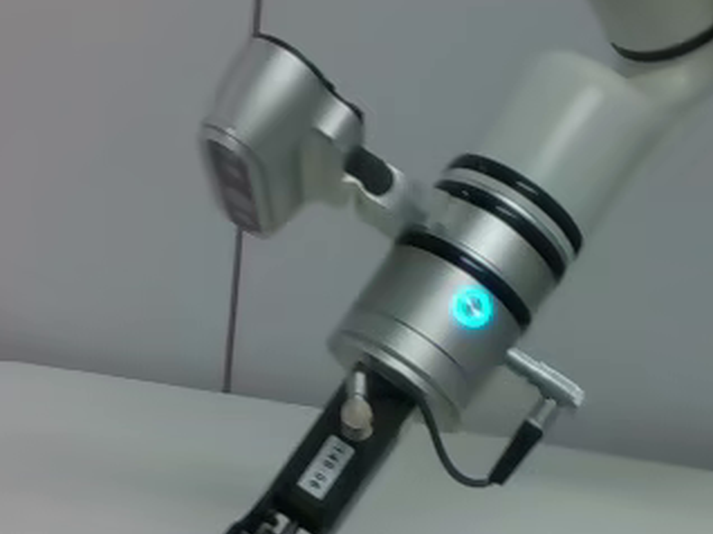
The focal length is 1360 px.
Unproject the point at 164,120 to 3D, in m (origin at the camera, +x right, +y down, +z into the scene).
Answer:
(-0.119, -0.091, 0.858)

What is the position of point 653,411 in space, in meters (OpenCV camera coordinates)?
(0.188, 0.092, 0.865)

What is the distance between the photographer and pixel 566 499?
750 mm

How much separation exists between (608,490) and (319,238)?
0.787ft

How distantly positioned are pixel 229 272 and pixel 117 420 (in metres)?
0.135

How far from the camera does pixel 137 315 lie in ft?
2.906

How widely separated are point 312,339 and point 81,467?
0.213 meters

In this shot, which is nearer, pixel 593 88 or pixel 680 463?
pixel 593 88

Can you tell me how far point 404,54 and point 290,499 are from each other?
17.22 inches

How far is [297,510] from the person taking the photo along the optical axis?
0.454 m

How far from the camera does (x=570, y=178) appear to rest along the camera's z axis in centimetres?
49.1

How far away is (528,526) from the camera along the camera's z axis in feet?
2.304

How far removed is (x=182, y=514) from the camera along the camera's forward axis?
666 millimetres

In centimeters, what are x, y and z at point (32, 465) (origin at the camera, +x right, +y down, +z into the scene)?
(-16.8, 10.3, 70.5)

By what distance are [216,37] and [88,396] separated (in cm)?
23.2

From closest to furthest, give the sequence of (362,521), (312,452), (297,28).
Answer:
(312,452) → (362,521) → (297,28)

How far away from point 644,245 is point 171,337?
0.306m

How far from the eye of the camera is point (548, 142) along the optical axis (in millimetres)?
494

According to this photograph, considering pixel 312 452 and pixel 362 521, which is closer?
pixel 312 452

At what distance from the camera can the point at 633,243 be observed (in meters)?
0.846

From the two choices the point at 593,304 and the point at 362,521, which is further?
the point at 593,304

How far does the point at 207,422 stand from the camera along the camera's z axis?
0.803 meters

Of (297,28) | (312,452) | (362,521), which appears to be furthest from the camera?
(297,28)
